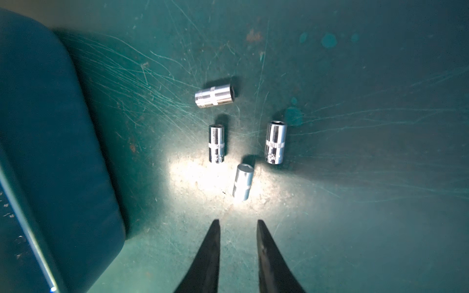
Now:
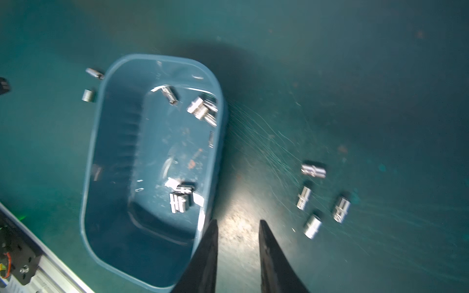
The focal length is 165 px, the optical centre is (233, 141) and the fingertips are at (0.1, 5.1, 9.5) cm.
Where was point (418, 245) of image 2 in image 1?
[415, 153]
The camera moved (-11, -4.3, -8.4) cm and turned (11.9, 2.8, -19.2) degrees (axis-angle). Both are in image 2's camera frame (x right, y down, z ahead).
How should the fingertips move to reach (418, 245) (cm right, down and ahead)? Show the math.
Match in image 1: (415, 153)
Lens distortion: small
With the camera's turn undone = (415, 153) rotated by (-11.9, -2.8, 19.2) degrees = (391, 247)
Disparity in x = 391 - 418 = -27 px
Pixels from centre = 391 - 233 = 158 px
Depth = (focal length × move right - pixels from centre × move ahead) / disparity = (165 × (-11) - 158 × (-8.4)) / (-27) = (-1815 - (-1327.2)) / (-27) = -487.8 / (-27) = 18.1 cm
Right of the camera ≈ 20.4 cm
Down from the camera ≈ 10.7 cm
From the fingertips = (right, down, depth) - fingertips = (20.4, 10.7, 18.1) - (0.1, 5.1, 9.5) = (20.3, 5.6, 8.6) cm
Would the fingertips close on that exact spot? no
